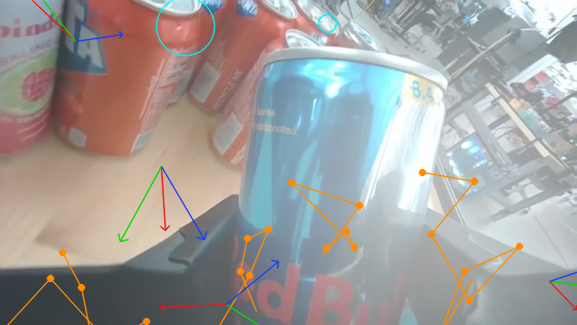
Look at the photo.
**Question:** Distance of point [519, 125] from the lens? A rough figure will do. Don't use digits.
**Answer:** two hundred seventy-nine centimetres

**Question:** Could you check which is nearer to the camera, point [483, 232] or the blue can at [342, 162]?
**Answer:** the blue can at [342, 162]

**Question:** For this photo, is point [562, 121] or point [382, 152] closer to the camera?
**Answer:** point [382, 152]

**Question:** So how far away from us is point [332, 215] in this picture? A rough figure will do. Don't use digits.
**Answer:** seven centimetres

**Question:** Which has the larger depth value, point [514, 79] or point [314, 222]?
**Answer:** point [514, 79]

